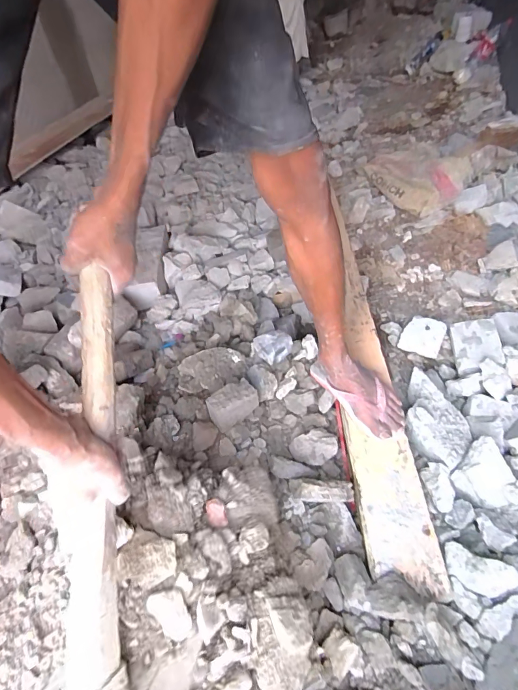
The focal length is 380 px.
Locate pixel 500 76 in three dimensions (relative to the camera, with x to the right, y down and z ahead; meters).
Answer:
(1.106, -1.228, 1.735)

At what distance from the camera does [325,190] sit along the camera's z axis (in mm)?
503

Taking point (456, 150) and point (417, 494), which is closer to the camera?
point (417, 494)

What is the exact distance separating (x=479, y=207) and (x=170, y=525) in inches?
53.39

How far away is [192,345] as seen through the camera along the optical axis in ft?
3.180

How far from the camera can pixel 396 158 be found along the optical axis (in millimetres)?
1526

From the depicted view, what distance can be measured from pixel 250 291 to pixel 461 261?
0.656 metres

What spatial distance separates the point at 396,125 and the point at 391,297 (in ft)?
3.472

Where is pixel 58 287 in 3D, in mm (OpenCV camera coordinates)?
(-631, -180, 1193)

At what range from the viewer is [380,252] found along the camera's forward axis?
124.2 cm

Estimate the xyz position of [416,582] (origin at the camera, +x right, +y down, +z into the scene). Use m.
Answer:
(0.248, 0.373, 0.596)

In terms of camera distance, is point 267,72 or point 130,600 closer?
point 267,72

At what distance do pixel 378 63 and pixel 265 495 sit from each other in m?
2.541

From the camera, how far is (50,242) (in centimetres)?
135.4

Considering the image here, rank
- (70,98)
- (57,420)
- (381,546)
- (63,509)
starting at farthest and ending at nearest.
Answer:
(70,98) > (381,546) > (63,509) > (57,420)

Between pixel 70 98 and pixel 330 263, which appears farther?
pixel 70 98

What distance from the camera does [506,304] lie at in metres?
1.052

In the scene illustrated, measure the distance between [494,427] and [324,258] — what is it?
0.524 m

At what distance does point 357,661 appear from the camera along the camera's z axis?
20.65 inches

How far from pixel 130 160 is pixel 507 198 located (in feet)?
4.753

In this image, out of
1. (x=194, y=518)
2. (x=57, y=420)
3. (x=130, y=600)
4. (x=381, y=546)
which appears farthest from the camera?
(x=381, y=546)

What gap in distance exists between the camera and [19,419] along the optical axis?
1.075 ft

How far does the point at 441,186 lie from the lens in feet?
4.298
